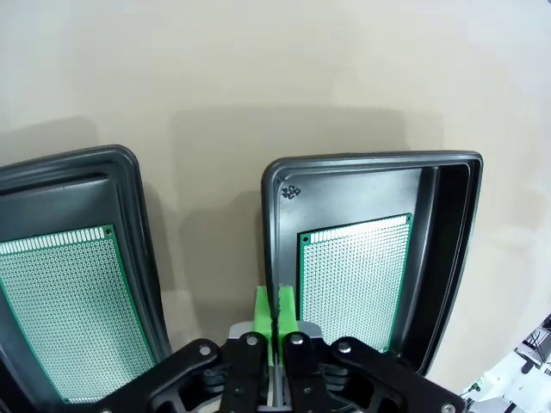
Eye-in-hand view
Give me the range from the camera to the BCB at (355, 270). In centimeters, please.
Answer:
In this image, the depth of the BCB at (355, 270) is roughly 16.7cm.
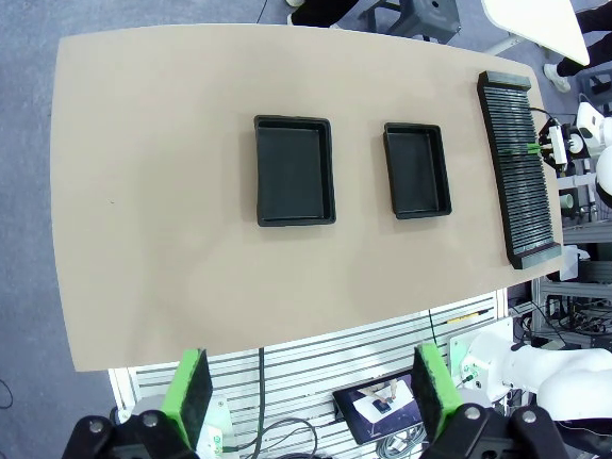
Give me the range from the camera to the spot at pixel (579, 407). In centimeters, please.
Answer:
In this image, the depth of the spot at pixel (579, 407) is roughly 55.1cm.
